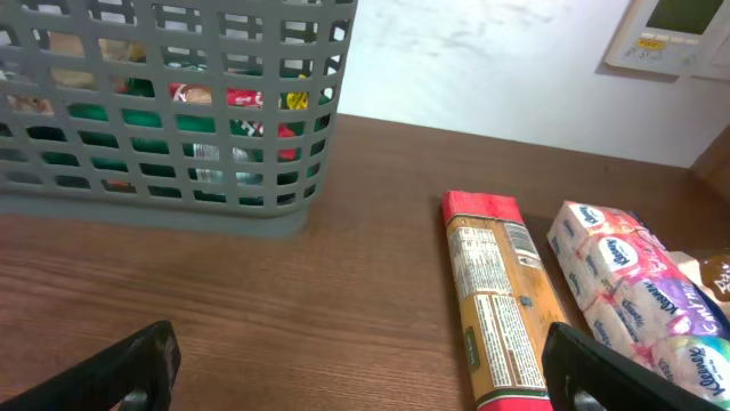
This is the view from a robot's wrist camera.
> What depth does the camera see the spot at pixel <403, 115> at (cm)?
60.7
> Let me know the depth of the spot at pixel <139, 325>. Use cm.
26.2
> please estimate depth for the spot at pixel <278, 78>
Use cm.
23.8
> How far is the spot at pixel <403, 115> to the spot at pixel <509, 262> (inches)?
13.8
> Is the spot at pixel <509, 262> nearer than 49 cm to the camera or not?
yes
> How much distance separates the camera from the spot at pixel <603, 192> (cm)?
51.4
